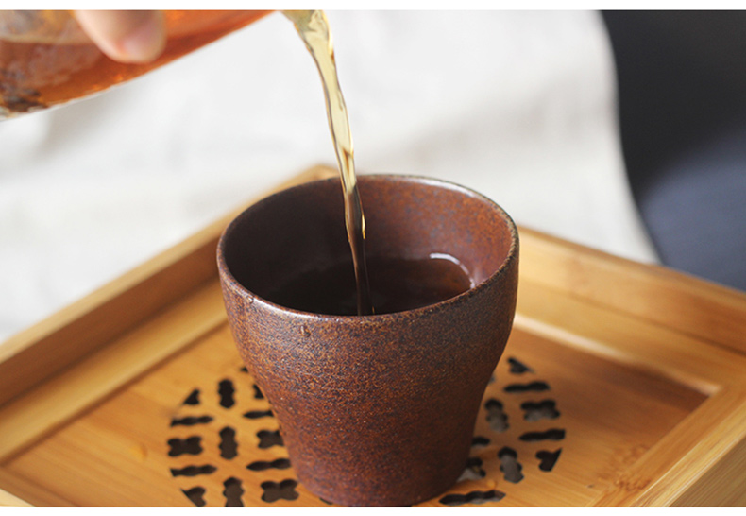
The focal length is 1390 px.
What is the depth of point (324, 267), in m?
0.40
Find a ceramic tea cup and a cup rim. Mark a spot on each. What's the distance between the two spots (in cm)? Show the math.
Ceramic tea cup: at (373, 362), depth ~ 33.2 cm
Cup rim: at (393, 315), depth ~ 32.8 cm
Difference across the image ~ 1.2 cm
Depth difference = 33.2 - 32.8 = 0.4 cm
Distance = sqrt(difference across the image**2 + depth difference**2) = sqrt(1.2**2 + 0.4**2) = 1.3 cm
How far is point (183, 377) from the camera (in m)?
0.43
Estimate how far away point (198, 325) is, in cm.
44.8
